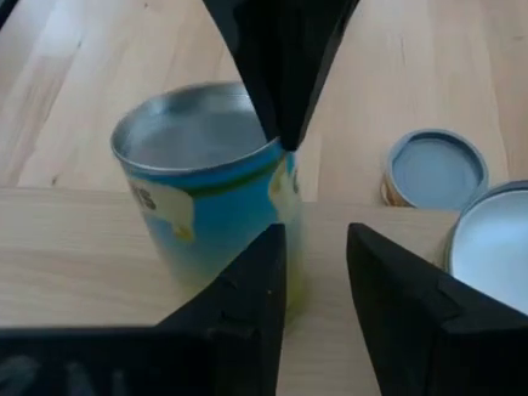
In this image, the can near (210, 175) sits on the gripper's left.
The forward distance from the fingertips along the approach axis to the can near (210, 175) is 20mm.
